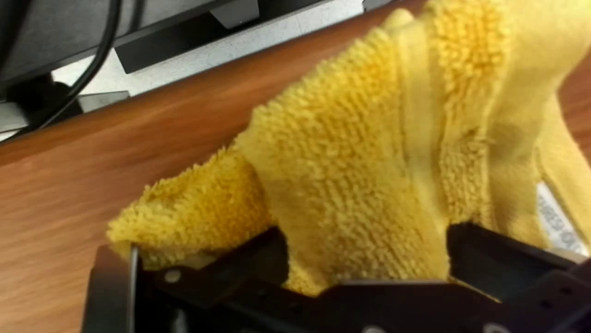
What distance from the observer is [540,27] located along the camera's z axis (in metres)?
0.11

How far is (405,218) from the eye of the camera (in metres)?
0.12

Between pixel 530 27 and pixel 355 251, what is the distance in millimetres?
95

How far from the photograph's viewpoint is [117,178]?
13.5cm

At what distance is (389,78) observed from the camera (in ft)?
0.37

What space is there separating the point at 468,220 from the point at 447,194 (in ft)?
0.04

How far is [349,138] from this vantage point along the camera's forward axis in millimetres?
116

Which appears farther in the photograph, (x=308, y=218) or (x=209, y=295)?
(x=308, y=218)

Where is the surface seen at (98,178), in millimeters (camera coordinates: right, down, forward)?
(-79, 4, 134)

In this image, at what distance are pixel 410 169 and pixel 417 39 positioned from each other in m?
0.04

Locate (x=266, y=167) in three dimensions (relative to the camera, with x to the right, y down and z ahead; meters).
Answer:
(-0.011, 0.000, 0.122)

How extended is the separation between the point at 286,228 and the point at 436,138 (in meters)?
0.07

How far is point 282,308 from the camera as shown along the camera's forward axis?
3.07 inches

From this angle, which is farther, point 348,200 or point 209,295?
point 348,200

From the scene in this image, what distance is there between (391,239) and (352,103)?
52 millimetres

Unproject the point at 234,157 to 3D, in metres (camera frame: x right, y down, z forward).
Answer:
(-0.023, -0.004, 0.126)

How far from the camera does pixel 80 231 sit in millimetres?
139

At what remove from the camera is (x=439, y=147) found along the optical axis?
124 mm

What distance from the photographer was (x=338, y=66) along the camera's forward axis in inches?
4.47

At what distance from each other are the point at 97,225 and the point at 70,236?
12 millimetres
